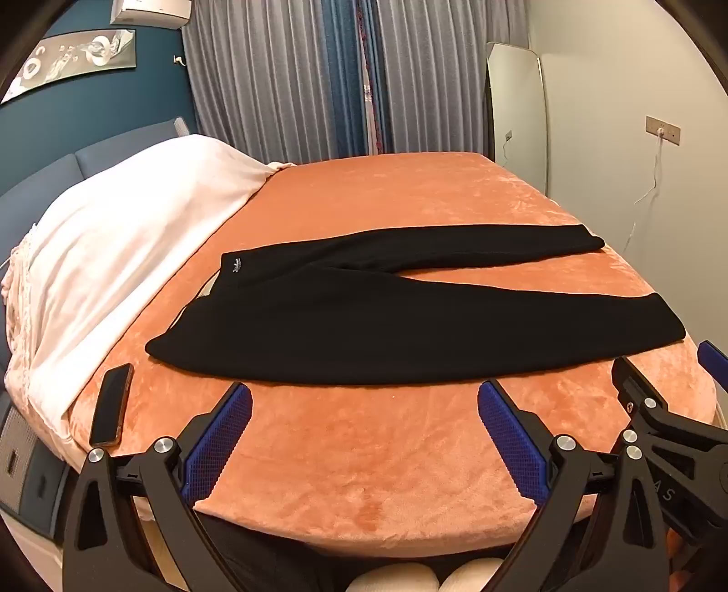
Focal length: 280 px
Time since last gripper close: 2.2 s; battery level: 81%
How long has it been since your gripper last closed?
2.2 s
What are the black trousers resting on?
The black trousers are on the orange bed cover.
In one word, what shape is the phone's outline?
Rectangular
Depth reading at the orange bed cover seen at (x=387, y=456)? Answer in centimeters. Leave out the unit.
24.0
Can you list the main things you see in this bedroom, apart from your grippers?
Bed, trousers, phone, curtains, mirror, wall socket
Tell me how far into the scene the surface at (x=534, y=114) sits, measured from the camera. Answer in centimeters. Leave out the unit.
181.1
